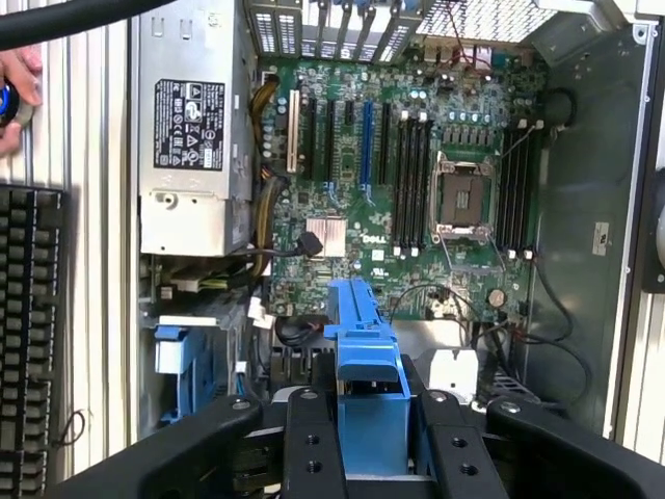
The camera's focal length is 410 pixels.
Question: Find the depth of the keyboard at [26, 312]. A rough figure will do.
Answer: 44 centimetres

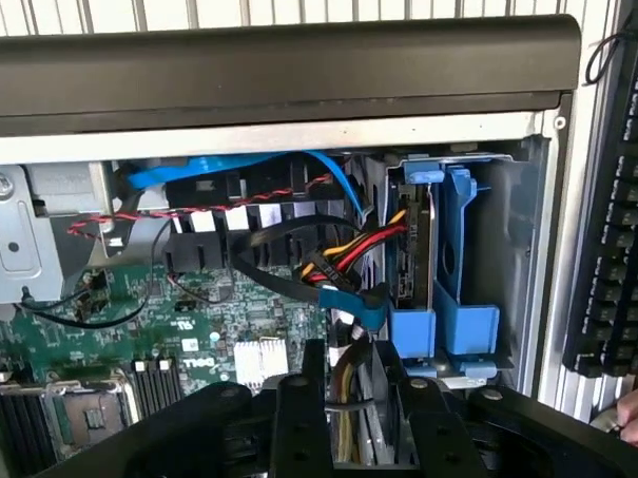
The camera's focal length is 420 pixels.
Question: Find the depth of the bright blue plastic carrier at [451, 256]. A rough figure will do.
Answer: 24 centimetres

